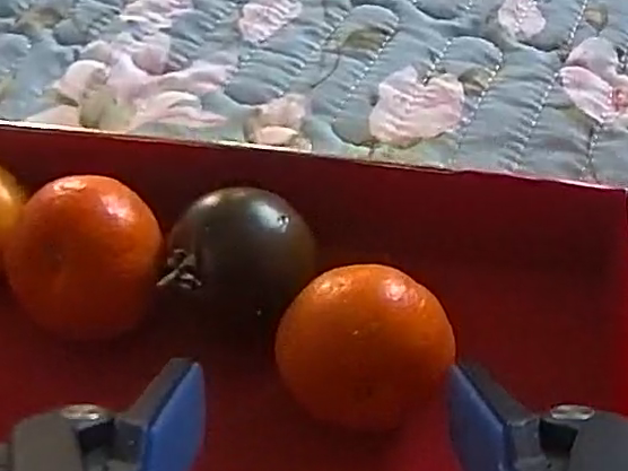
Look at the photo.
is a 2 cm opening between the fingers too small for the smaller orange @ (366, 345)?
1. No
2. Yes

2.

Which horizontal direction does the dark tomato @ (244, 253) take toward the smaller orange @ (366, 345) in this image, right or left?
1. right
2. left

1.

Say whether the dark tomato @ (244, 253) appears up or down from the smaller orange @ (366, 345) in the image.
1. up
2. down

1.

